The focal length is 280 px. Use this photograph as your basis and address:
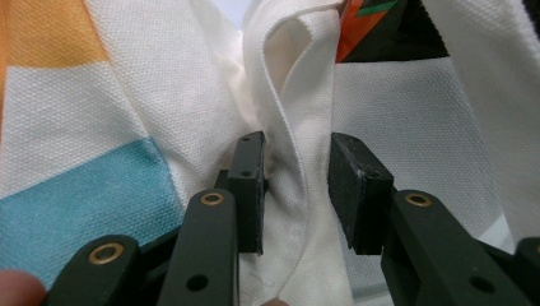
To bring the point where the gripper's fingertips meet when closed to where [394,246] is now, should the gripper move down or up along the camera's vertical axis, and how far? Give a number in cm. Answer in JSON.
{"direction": "down", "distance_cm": 2.2}

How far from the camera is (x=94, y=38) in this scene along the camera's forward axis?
9.1 centimetres

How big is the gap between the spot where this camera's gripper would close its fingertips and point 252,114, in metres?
0.025

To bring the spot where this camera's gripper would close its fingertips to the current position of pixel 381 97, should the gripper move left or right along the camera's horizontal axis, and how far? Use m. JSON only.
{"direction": "right", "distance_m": 0.035}

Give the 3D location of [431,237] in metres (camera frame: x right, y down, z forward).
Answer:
(0.035, 0.018, 0.059)

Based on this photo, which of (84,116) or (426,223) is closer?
(426,223)

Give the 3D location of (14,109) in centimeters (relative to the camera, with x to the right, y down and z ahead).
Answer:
(-8.0, -1.4, 8.6)

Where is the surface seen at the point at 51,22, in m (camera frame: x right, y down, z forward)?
(-0.082, -0.049, 0.103)

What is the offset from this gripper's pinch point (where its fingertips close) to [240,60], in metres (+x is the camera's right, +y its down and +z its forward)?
(-0.023, -0.043, 0.011)

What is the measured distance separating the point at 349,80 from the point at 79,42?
0.103 meters

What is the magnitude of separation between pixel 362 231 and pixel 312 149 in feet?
0.124

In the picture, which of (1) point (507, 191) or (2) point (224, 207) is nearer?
(2) point (224, 207)

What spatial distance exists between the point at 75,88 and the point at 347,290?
12.1cm

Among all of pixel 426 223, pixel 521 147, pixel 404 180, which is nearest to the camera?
pixel 426 223

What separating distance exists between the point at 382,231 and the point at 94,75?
0.353 ft

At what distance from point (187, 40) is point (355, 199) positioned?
8.0 centimetres

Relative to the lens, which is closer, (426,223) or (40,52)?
(426,223)

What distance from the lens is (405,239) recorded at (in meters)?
0.063

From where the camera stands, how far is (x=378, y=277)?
0.369 feet

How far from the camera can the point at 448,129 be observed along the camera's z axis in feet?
0.347

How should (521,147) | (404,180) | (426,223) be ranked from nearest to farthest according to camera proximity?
(426,223)
(521,147)
(404,180)

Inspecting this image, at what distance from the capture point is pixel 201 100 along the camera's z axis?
0.326 feet

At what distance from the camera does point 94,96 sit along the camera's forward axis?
0.300 feet

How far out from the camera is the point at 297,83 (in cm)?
10.1

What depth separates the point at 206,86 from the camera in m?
0.101

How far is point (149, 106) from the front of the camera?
0.092 m

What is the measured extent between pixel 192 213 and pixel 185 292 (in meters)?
0.022
